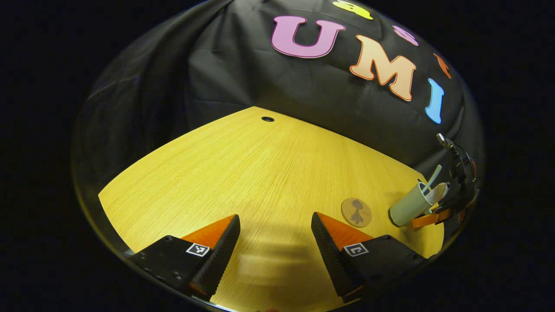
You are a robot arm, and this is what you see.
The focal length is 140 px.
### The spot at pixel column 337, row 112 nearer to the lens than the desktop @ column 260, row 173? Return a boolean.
false

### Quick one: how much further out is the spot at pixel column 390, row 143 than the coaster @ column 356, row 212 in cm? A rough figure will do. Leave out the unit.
30

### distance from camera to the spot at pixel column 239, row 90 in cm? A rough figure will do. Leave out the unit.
55

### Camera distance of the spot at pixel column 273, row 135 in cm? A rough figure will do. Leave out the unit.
42

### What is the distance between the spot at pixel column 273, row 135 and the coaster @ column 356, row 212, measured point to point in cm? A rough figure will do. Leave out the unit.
32

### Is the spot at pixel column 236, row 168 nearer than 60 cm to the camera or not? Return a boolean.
true

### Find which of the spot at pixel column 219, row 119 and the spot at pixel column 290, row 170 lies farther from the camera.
spot at pixel column 219, row 119

